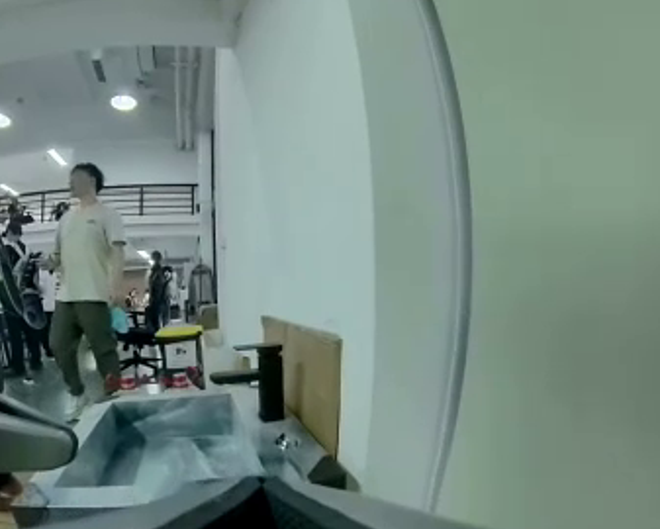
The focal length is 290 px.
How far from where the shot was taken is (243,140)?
1482 mm

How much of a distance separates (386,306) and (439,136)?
12.31 inches

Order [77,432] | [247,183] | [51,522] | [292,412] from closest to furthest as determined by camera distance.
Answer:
[51,522] → [77,432] → [292,412] → [247,183]

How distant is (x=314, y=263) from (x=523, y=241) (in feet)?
1.286

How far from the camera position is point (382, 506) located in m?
0.075

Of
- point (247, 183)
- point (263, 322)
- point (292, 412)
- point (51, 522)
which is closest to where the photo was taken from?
point (51, 522)

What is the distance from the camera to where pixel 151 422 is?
63.3 cm

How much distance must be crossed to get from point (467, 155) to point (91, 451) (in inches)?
35.76

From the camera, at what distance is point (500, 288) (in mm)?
437

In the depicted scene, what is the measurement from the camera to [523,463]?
1.122 feet

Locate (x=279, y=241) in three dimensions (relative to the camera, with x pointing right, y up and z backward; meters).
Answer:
(-0.154, 0.072, -0.915)

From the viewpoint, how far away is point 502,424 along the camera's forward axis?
388 millimetres

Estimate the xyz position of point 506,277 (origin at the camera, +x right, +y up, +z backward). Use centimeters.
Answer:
(26.2, -1.0, -43.1)

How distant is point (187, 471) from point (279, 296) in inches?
21.99

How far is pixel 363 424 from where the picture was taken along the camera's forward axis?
43.0 cm

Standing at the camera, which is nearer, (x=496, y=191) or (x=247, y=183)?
(x=496, y=191)

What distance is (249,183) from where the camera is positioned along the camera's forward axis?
1345 mm

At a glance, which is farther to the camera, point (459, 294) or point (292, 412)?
point (292, 412)

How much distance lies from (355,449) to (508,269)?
1.210ft

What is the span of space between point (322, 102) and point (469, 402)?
2.069ft

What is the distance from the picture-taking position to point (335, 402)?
50.0 cm

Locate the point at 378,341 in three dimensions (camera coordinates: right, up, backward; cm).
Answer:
(7.4, -11.1, -43.1)

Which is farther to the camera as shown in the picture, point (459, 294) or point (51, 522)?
point (459, 294)
